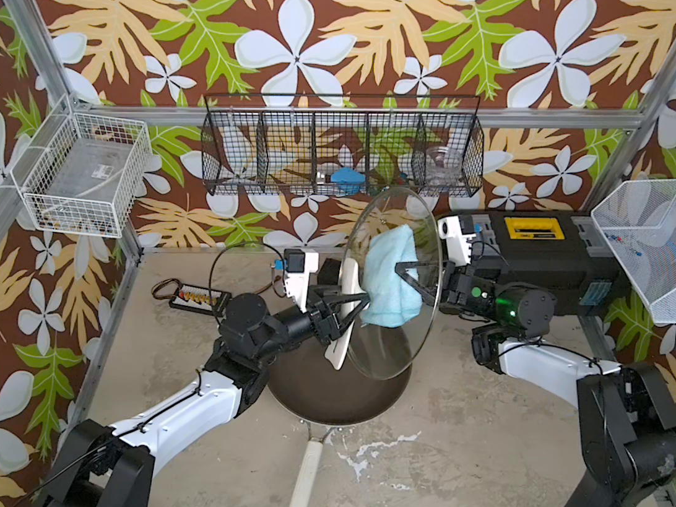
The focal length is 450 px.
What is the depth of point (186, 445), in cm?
54.1
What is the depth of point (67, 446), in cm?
45.4
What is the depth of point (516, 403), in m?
0.960
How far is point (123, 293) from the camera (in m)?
1.207
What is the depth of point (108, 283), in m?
1.144
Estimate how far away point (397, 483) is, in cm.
85.1
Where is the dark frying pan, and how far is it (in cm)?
(324, 396), 90.7 cm
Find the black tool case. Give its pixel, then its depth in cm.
(569, 252), 99.9 cm
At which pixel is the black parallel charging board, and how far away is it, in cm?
(189, 298), 110.8 cm
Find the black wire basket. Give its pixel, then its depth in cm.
(316, 145), 98.6 cm
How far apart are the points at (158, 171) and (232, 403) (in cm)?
70.1
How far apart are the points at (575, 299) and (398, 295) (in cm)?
57.6
